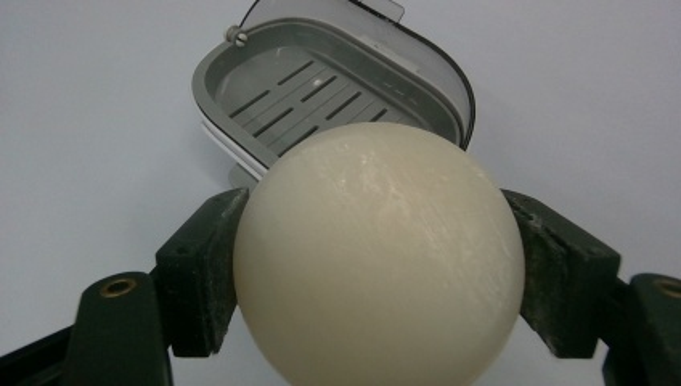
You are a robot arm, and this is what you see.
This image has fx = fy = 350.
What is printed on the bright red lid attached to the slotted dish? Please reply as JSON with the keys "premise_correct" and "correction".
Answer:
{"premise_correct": false, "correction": "The lid attached to the slotted dish is not bright red; it is transparent."}
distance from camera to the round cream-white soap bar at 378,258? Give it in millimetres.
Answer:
71mm
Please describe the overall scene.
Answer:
A dark gripper is holding a rounded, cream-coloured object with a slightly scuffed surface. Behind it, an open container with a grey slotted tray and a see-through lid rests on a plain, pale surface.
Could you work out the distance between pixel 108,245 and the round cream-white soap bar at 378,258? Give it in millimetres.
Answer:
185mm
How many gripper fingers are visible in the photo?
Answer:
Two gripper fingers.
